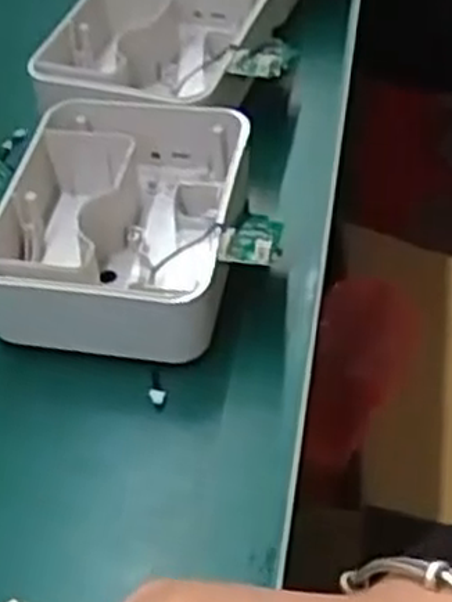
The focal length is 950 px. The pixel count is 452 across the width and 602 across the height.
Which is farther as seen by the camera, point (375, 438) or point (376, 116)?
point (376, 116)

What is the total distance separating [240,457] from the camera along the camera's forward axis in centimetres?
36.0

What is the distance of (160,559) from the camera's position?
33.6cm

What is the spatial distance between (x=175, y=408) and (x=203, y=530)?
0.192ft

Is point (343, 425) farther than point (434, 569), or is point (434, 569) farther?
point (343, 425)

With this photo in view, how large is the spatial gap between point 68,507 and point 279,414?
0.298ft

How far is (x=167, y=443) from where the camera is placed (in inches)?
14.44

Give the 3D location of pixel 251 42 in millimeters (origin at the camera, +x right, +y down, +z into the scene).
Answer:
(14, -148, 553)

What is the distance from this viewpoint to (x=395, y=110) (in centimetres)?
127.6

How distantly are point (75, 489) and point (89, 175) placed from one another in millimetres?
163

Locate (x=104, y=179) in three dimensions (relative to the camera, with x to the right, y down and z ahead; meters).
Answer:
(-0.058, -0.058, 0.452)

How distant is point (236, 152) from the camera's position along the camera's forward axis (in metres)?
0.45

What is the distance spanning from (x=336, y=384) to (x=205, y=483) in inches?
19.56

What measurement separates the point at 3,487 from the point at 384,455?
1.630ft

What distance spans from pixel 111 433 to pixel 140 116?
0.539ft

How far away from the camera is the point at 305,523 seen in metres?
0.75

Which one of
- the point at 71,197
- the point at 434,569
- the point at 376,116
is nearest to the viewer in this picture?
the point at 434,569

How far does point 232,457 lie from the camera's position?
360 millimetres

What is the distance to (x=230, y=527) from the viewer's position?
13.47 inches

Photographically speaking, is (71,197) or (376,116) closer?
(71,197)

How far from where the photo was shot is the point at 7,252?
1.401 feet

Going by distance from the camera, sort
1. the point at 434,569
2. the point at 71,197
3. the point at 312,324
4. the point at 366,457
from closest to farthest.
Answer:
1. the point at 434,569
2. the point at 312,324
3. the point at 71,197
4. the point at 366,457

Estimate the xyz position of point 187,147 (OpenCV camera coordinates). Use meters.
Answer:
(-0.019, -0.074, 0.464)
